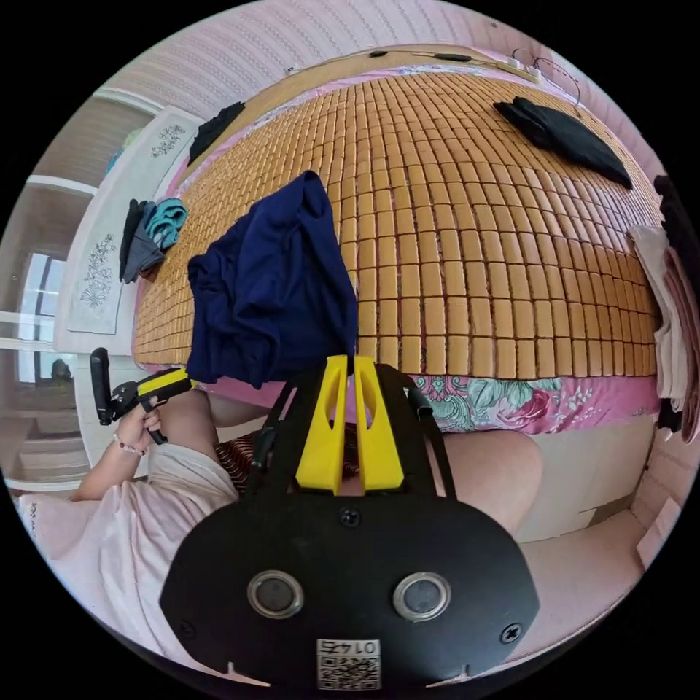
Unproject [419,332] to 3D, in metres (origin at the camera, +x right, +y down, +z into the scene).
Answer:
(0.070, -0.026, 0.200)

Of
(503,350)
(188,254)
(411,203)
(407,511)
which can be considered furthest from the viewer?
(188,254)

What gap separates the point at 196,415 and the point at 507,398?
58.2 cm

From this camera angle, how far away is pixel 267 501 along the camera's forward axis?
0.046 meters

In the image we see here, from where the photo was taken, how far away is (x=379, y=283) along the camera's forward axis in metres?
0.217

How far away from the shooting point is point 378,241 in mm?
218

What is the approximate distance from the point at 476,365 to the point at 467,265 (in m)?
0.104

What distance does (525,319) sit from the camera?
15.9 cm

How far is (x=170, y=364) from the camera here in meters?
0.427

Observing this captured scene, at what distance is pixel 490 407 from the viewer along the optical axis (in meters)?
0.180

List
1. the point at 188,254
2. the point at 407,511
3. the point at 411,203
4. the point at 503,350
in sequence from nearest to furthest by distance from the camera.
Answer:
the point at 407,511 → the point at 503,350 → the point at 411,203 → the point at 188,254

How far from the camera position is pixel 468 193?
0.176 metres

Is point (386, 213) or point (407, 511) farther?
point (386, 213)

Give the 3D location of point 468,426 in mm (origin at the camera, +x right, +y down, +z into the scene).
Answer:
(134, 78, 203)

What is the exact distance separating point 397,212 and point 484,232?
4.16 inches

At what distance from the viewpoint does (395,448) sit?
0.067 m

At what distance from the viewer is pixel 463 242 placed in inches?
7.13

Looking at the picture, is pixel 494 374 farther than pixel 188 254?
No

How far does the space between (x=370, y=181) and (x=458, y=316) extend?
0.223m

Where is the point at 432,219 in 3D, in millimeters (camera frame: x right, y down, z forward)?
(94, -160, 194)

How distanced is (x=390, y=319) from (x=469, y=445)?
0.548 ft

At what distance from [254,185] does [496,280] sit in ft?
1.684

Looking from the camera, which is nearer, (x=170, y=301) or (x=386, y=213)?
(x=386, y=213)
